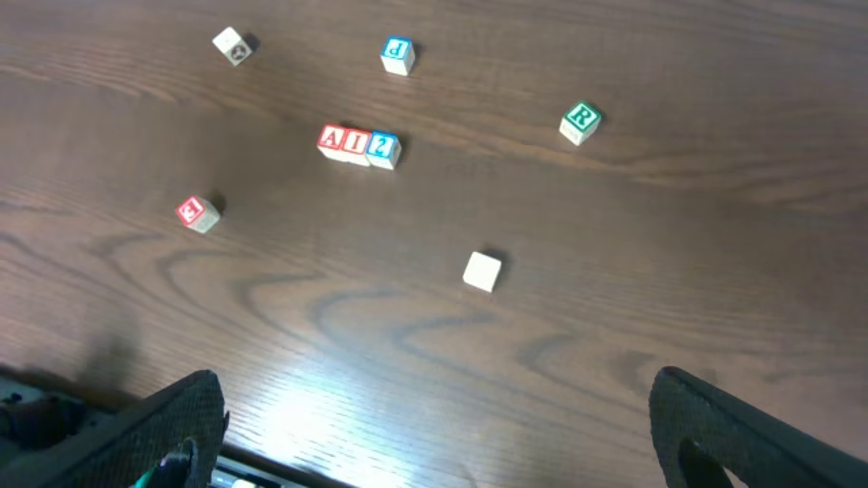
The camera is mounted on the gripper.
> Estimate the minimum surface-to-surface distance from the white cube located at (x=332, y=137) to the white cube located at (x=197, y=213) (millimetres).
146
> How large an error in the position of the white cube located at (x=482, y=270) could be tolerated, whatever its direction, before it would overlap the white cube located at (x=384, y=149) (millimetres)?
141
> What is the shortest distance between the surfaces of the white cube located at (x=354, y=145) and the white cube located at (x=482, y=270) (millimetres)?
168
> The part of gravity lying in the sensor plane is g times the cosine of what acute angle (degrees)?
74
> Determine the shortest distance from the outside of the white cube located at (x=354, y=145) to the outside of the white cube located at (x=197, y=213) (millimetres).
163
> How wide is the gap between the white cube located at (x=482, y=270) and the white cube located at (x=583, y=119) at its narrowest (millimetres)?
162
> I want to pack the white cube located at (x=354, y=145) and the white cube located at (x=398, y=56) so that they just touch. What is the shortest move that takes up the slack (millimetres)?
95
